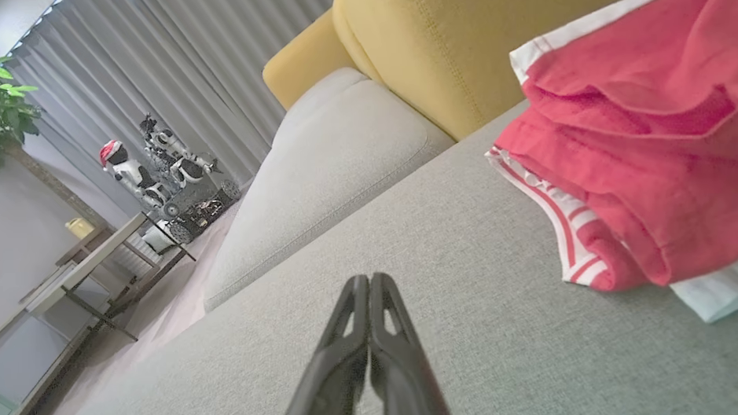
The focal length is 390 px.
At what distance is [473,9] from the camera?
507 millimetres

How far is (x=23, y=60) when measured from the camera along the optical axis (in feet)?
11.120

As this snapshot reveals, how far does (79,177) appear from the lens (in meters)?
3.593

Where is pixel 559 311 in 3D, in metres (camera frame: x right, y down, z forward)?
(0.095, 0.052, 0.188)

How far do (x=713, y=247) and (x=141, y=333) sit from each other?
2461 millimetres

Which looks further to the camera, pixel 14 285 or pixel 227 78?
pixel 227 78

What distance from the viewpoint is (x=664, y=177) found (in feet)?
0.441

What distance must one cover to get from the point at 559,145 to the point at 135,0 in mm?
4132

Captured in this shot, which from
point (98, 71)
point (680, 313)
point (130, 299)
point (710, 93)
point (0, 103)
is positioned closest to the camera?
point (710, 93)

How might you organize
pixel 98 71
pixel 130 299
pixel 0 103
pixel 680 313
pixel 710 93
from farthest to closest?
pixel 98 71, pixel 0 103, pixel 130 299, pixel 680 313, pixel 710 93

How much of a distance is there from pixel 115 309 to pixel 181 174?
1343 millimetres

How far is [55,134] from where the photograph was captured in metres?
3.589

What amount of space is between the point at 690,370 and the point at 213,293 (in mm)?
703

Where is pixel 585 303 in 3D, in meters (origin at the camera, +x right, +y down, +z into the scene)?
(0.105, 0.047, 0.183)

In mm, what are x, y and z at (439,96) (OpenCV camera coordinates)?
(110, -171, 629)

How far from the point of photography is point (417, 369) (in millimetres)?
69

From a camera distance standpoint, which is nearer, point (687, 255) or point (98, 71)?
point (687, 255)

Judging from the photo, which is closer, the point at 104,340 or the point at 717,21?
the point at 717,21

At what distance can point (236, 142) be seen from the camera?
150.94 inches

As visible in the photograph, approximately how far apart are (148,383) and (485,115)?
562 mm

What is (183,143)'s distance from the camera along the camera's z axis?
3.631m

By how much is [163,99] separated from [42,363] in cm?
243.3

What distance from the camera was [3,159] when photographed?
2.994 metres
